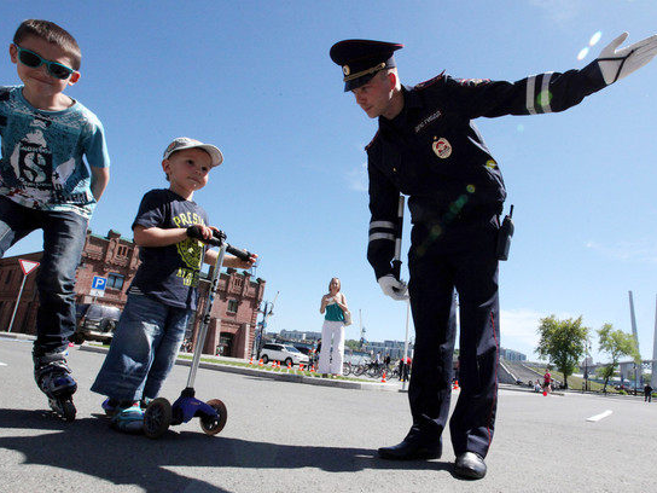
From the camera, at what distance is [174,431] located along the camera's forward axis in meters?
2.21

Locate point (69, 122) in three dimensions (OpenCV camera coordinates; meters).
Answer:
(-1.65, -0.79, 2.54)

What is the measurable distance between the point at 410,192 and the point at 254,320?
158 feet

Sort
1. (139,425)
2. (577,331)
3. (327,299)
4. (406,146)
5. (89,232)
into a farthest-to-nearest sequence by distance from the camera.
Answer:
1. (577,331)
2. (89,232)
3. (327,299)
4. (406,146)
5. (139,425)

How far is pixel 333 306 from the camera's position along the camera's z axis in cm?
981

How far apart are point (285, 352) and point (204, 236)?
124 feet

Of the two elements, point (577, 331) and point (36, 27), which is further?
point (577, 331)

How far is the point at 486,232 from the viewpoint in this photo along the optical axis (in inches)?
87.9

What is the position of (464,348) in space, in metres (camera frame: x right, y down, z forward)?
(0.71, 0.53, 2.15)

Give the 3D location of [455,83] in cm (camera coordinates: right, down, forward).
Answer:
(73, -93, 234)

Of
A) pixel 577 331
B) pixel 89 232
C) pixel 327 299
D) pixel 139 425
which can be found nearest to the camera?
pixel 139 425

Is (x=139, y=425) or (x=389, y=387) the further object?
(x=389, y=387)

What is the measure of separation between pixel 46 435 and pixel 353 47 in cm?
262

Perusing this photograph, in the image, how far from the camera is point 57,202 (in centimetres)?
244

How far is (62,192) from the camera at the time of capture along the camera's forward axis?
2.47 meters

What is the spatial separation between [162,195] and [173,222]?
221 millimetres

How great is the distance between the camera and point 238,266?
2.86 meters

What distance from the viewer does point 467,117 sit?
2329mm

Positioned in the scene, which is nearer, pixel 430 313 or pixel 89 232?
pixel 430 313

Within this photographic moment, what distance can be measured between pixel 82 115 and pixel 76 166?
1.10ft

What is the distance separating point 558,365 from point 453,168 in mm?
72487

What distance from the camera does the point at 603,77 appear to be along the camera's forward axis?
1.92 metres

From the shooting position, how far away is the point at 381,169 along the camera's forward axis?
270cm
